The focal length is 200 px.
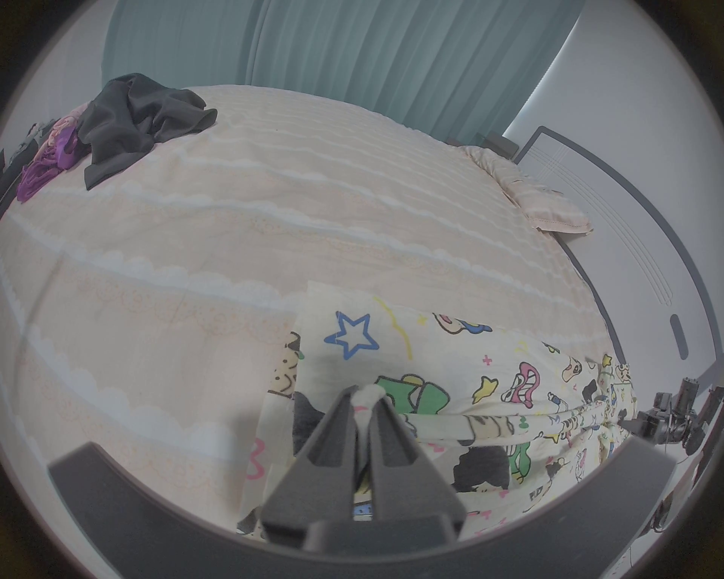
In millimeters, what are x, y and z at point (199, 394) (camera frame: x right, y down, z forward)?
(-74, 48, 67)

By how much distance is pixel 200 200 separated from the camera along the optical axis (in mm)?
125

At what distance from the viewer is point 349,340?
9.6 centimetres

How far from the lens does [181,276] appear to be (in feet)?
0.30

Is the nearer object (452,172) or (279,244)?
(279,244)

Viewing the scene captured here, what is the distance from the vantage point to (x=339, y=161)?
24.0cm

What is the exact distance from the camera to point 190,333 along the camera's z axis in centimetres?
7.9

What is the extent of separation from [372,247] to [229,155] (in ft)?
0.68

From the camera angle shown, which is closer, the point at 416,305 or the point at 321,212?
the point at 416,305

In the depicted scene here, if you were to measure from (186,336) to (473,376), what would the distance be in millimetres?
163

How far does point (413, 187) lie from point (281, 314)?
0.27m

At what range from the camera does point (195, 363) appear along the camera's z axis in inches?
2.87

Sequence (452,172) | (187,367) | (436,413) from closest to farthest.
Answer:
(187,367)
(436,413)
(452,172)

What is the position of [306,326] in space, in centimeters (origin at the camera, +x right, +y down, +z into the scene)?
(-2.8, 1.9, 9.7)

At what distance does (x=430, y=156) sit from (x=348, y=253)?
523 millimetres

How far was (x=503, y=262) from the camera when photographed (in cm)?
24.0

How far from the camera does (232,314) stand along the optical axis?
0.09m

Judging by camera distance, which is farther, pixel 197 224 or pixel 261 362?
pixel 197 224

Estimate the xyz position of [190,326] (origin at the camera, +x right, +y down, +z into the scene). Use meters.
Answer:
(-0.088, 0.019, 0.080)

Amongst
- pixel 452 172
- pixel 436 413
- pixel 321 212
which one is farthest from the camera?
pixel 452 172

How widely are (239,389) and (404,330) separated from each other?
90 mm

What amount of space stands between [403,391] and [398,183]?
0.870 feet

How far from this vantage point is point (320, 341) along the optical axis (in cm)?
9.2
